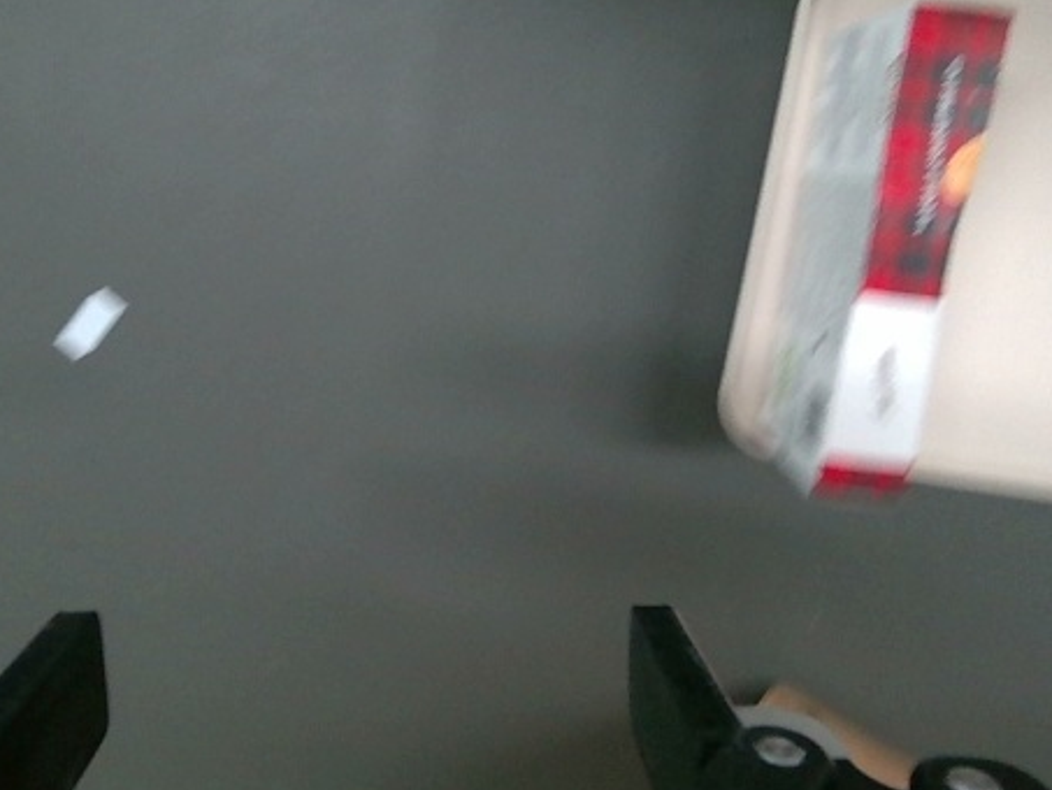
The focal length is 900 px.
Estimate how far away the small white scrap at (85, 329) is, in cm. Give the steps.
Physical size ~ 4.9 cm
Opposite edges: (64, 357), (115, 293)
Apparent size = sqrt((115 - 64)**2 + (357 - 293)**2) = 82 px
Distance from the camera = focal length * physical size / apparent size = 900 * 4.9 / 82 = 53.8 cm
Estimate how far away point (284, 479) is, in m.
0.524
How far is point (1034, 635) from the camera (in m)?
0.508
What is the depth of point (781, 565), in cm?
51.2
